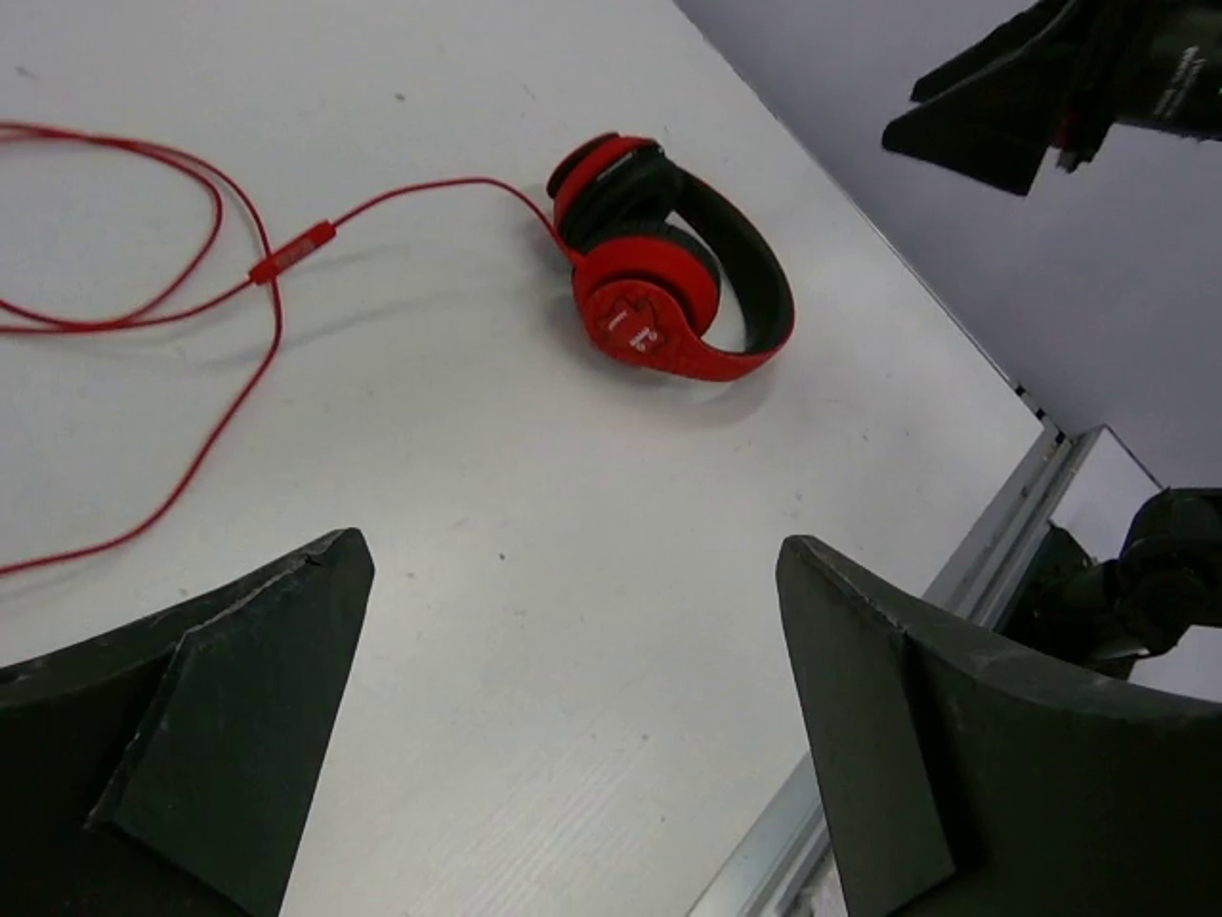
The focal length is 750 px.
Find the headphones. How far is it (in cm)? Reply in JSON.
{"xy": [646, 277], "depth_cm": 42.0}
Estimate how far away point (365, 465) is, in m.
0.367
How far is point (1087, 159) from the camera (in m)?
0.362
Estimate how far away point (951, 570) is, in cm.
53.5
